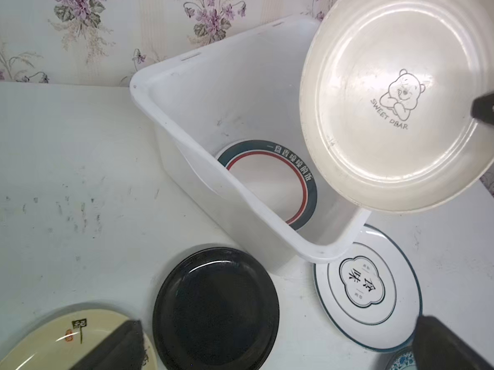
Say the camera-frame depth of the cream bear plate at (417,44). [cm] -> 25.5 centimetres
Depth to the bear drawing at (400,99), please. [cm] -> 26.7 centimetres
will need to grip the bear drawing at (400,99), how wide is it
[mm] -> 32 millimetres
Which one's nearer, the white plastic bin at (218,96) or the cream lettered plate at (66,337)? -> The cream lettered plate
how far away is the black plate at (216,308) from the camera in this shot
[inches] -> 13.9 inches
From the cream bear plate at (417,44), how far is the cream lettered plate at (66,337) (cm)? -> 44.4 centimetres
